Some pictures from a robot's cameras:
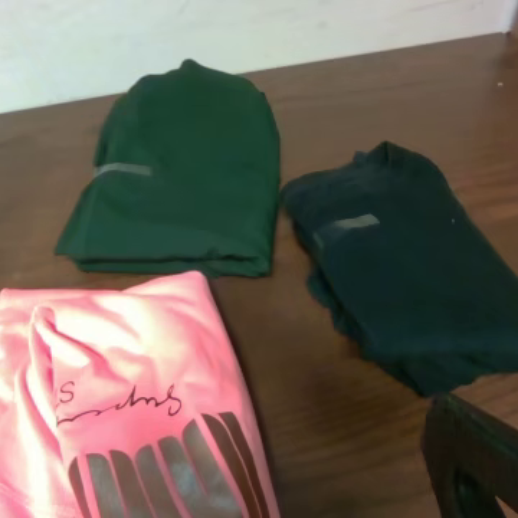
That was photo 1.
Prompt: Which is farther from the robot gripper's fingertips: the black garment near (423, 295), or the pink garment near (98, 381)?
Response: The black garment.

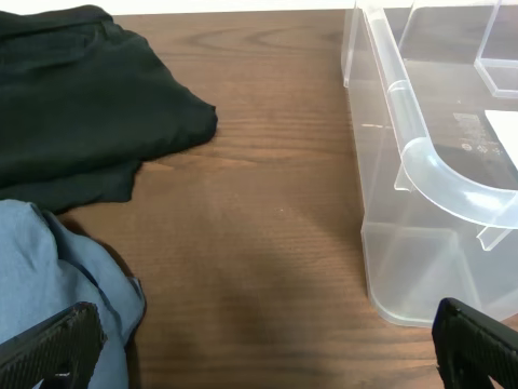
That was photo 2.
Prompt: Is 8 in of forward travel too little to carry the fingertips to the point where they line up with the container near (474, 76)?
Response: Yes.

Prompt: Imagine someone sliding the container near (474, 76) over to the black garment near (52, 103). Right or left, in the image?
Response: Left.

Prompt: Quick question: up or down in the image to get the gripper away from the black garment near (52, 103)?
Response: Down.

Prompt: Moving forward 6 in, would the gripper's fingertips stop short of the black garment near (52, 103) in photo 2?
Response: Yes.

